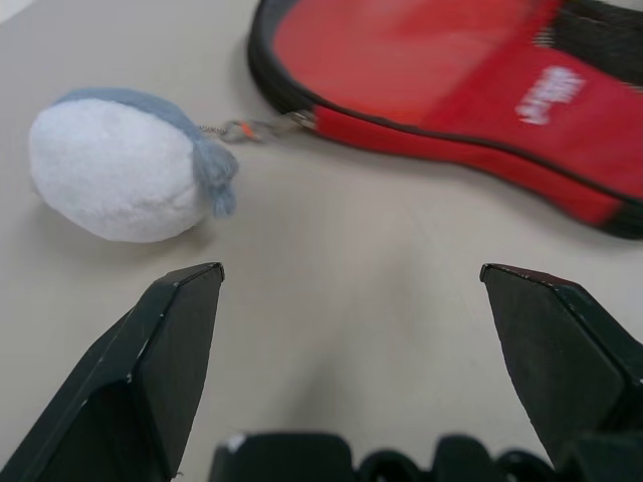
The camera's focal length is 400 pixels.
Checking: how far is the point at (246, 108) from my camera right now?
a: 214mm b: 136mm
Answer: a
Checking: how far is the point at (574, 227) from my camera right now?
a: 174mm b: 80mm c: 36mm d: 17mm
Answer: a
Checking: how far is the point at (123, 97) from my camera right now?
a: 227mm b: 154mm
Answer: b
Checking: how far is the point at (121, 222) from my camera right now?
a: 149mm b: 270mm
Answer: a
